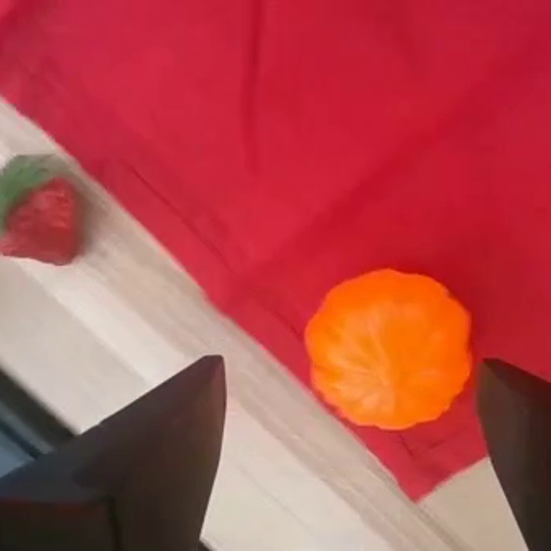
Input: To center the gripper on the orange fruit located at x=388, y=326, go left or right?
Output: Right
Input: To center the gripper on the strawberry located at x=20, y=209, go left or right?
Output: Left
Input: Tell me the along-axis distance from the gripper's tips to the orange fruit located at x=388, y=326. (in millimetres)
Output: Around 45 millimetres
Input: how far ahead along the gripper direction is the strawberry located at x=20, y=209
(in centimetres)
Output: Around 7.1 centimetres
